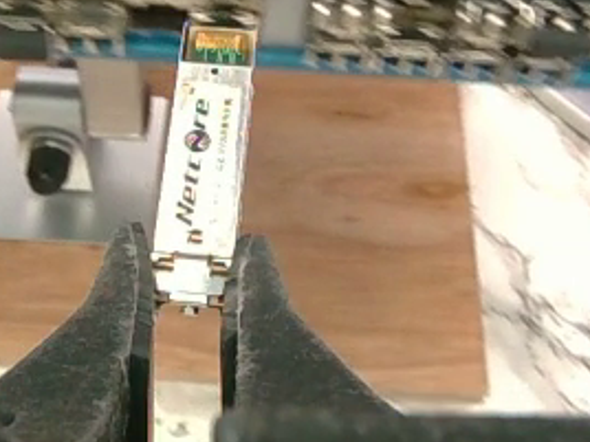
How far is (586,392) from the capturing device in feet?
1.44

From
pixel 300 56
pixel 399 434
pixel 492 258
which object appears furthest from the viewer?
pixel 492 258

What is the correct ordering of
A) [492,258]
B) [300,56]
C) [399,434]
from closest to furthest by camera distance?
[399,434], [300,56], [492,258]

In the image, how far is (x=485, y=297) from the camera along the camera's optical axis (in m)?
0.46

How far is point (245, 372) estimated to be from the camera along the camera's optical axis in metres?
0.09

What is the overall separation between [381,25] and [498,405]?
299mm

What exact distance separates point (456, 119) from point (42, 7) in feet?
1.18

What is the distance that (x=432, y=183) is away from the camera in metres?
0.48

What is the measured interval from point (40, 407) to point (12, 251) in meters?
0.38

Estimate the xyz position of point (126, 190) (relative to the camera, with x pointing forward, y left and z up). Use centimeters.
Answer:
(46.2, 9.1, 1.7)

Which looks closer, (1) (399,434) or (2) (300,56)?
(1) (399,434)

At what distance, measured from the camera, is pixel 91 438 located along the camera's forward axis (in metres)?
0.07

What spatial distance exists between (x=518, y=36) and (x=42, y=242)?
326 millimetres

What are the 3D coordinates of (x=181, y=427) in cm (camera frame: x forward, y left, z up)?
(41.5, 5.4, -9.7)

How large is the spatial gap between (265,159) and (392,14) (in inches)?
12.27

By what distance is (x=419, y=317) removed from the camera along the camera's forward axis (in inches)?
17.21

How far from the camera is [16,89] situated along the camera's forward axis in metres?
0.41

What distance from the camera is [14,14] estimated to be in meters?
0.17

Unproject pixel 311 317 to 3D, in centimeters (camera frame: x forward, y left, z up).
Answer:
(43.4, -0.8, -4.7)

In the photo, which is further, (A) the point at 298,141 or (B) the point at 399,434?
(A) the point at 298,141

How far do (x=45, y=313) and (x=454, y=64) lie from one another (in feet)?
0.98

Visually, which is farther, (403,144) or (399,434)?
(403,144)

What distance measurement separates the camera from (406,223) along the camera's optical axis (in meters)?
0.47
